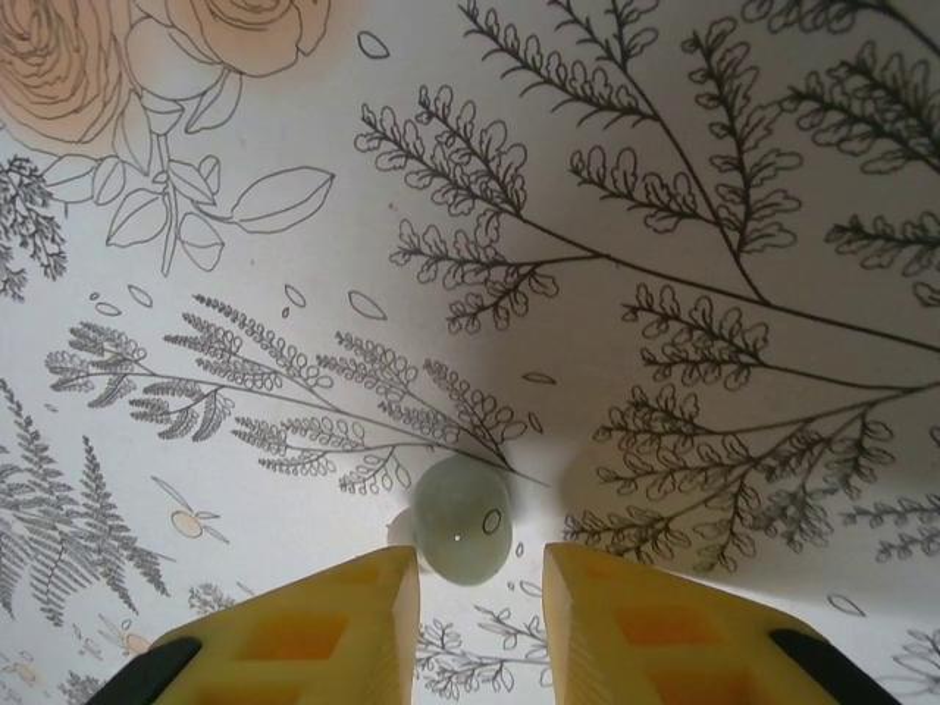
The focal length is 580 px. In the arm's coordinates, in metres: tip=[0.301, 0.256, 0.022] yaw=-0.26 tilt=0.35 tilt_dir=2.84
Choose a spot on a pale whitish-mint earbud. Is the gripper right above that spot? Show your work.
Pale whitish-mint earbud: at (461, 520)
Going straight down, the gripper lands at: (481, 570)
Offset right in the image ≈ -0.003 m
Offset up in the image ≈ 0.008 m
Image right, in the arm's axes = (cos(yaw), sin(yaw)) = (cos(-0.26), sin(-0.26)) = (0.966, -0.257)
Image up, in the arm's axes = (-sin(yaw), cos(yaw)) = (0.257, 0.966)
Move = offset right × image right + offset up × image up = -0.003 × (0.966, -0.257) + 0.008 × (0.257, 0.966) = (-0.001, 0.008) m
Target = tip + move = (0.301, 0.256) + (-0.001, 0.008) = (0.300, 0.264) m
Distance to move = √((-0.001)² + 0.008²) = 0.008 m
Lined up (within 0.02 m)? 0.008 < 0.02, so yes
